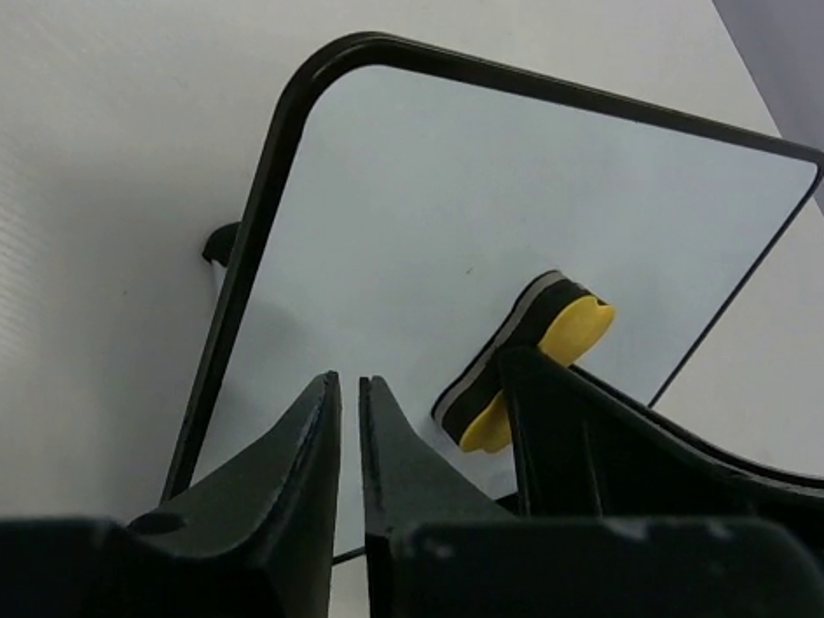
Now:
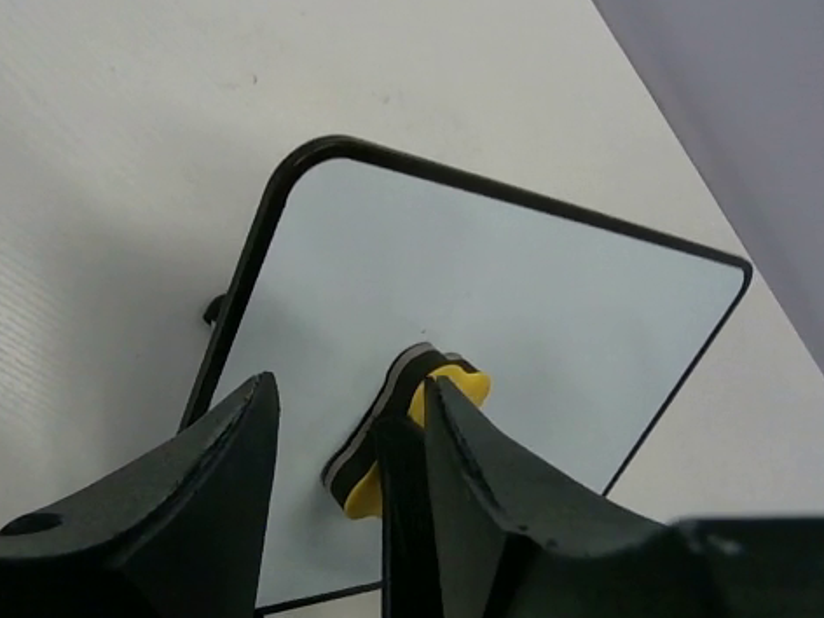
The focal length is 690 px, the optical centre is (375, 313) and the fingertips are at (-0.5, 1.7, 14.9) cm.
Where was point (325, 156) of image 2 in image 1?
[355, 62]
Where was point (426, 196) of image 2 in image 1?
[489, 106]
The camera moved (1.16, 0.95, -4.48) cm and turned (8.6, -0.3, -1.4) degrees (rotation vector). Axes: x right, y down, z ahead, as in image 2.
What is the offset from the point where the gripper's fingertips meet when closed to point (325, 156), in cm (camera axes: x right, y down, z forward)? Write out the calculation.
Same point in image 1: (355, 62)
Lens distortion: small
Corrected for the turn = (355, 62) rotated by (-8.6, 0.3, 1.4) degrees = (364, 174)
Disparity in x = 364 − 325 = 39 px
Pixels from centre = 364 − 375 = -11 px
Depth = (focal length × move right − pixels from centre × move ahead) ÷ disparity = (690 × 1.16 − (-11) × (-4.48)) ÷ 39 = (800.4 − 49.28) ÷ 39 = 751.12 ÷ 39 = 19.3 cm
Right of the camera = (x − centre x) × depth ÷ focal length = (325 − 375) × 19.3 ÷ 690 = -1.4 cm
Down from the camera = (y − centre y) × depth ÷ focal length = (156 − 313) × 19.3 ÷ 690 = -4.4 cm
Offset = (right, down, depth) − fingertips = (-1.4, -4.4, 19.3) − (-0.5, 1.7, 14.9) = (-0.9, -6.1, 4.4) cm
Is that point where the fingertips would close? no
